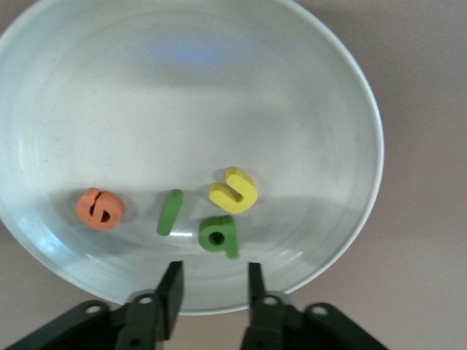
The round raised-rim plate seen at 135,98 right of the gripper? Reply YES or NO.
NO.

